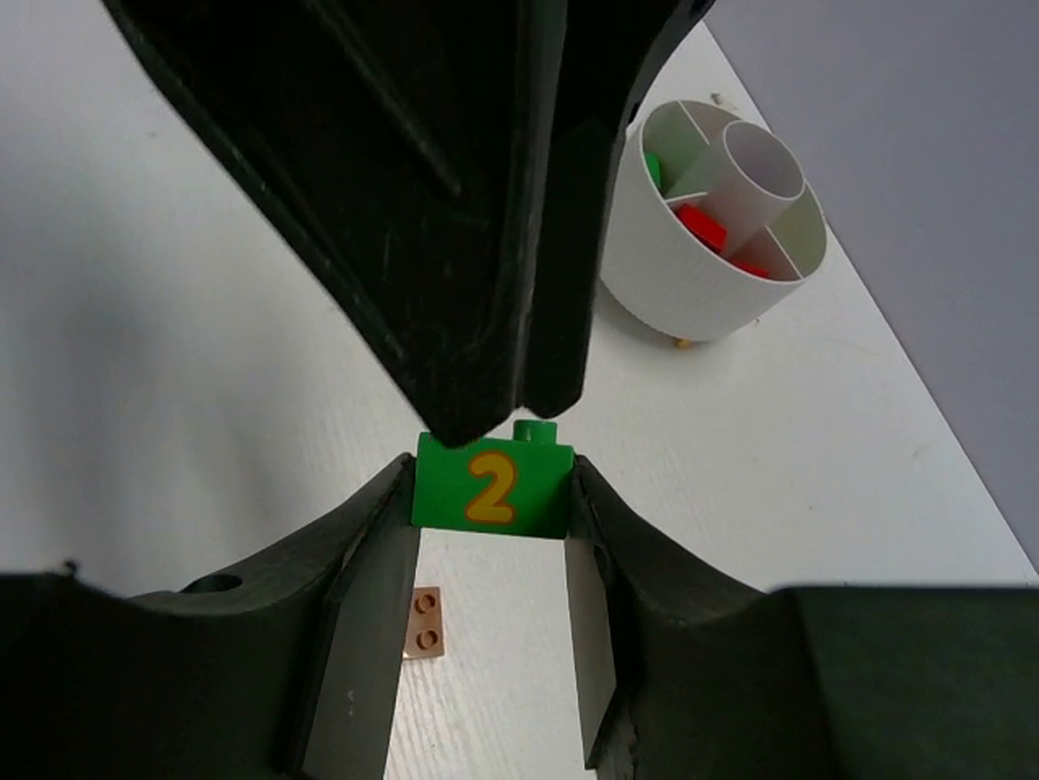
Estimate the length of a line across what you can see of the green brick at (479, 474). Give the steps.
Physical span ~ 3.1 cm
Endpoints: (415, 469), (567, 481)
Apparent span = sqrt((567 - 415)**2 + (481 - 469)**2) = 152 px
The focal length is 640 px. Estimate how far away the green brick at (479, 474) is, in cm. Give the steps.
Distance = focal length * physical span / apparent span = 640 * 3.1 / 152 = 13.1 cm
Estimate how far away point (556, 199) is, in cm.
15.0
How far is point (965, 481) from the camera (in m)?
0.529
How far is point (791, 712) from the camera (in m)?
0.034
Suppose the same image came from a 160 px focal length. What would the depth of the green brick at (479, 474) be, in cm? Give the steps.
Distance = focal length * physical span / apparent span = 160 * 3.1 / 152 = 3.3 cm
